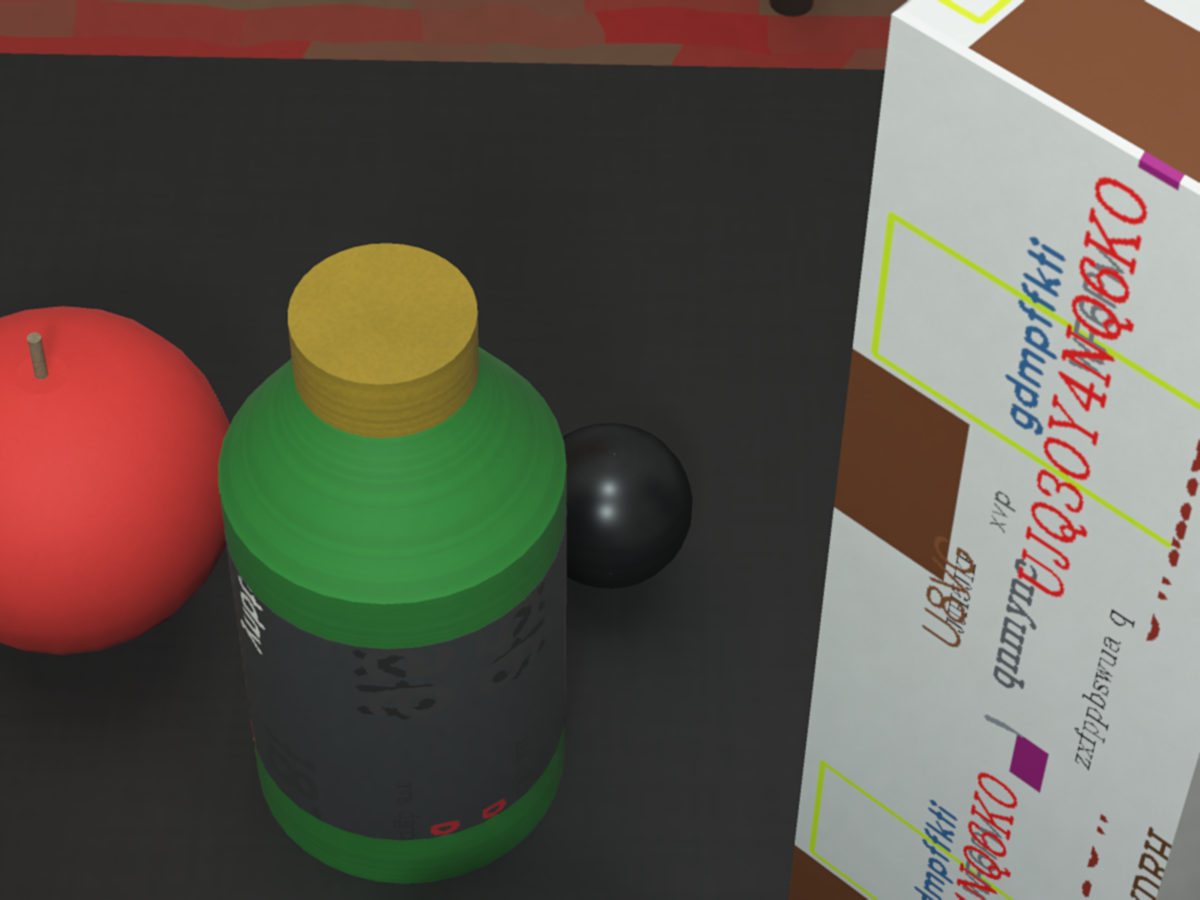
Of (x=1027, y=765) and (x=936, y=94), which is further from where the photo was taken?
(x=1027, y=765)

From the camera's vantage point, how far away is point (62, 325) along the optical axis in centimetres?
55.9

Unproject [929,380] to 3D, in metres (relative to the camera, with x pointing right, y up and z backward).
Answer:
(0.046, 0.010, -0.421)

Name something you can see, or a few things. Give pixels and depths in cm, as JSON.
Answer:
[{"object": "bottle", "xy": [399, 575], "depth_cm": 48.4}]

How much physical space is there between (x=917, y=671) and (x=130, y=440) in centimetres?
15.9

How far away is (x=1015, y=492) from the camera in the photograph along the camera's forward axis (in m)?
0.423

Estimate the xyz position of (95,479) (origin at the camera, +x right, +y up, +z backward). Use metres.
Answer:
(-0.091, -0.005, -0.542)

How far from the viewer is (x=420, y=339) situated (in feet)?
1.546

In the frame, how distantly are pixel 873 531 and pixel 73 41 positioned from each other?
4.832 ft

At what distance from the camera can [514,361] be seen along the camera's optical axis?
634 millimetres

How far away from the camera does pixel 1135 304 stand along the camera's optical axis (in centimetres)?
38.1

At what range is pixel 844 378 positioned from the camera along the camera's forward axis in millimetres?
632

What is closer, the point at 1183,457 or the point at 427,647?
the point at 1183,457

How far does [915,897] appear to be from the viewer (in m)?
0.513

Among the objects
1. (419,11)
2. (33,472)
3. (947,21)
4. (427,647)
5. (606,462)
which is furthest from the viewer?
(419,11)

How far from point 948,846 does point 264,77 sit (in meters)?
0.279

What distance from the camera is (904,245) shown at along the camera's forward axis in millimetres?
407

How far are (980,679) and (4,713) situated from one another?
209mm
